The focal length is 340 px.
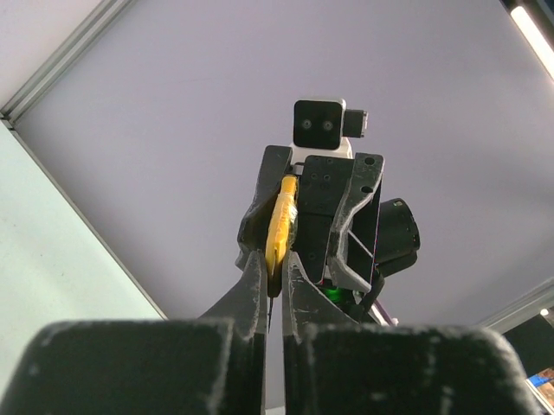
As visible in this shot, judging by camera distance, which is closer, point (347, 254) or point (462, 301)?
point (347, 254)

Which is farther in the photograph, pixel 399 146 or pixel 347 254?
pixel 399 146

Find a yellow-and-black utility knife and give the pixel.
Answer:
(281,220)

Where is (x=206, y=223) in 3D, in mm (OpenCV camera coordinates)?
(-170, 31, 781)

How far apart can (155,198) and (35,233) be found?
0.796 feet

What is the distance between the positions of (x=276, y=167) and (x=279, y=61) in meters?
0.53

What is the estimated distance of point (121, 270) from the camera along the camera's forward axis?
74.4 centimetres

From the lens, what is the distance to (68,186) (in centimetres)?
79.9

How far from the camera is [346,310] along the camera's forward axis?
1.099ft

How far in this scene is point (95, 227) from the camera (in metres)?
0.80

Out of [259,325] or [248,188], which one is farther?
[248,188]

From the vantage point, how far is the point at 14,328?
487mm

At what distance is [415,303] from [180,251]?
0.56m

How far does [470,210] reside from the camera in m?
0.72

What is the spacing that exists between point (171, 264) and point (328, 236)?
655 mm

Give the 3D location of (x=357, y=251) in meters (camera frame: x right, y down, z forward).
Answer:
(0.052, 0.028, 0.228)

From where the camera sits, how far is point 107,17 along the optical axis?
2.313 feet

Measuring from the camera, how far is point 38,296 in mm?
547
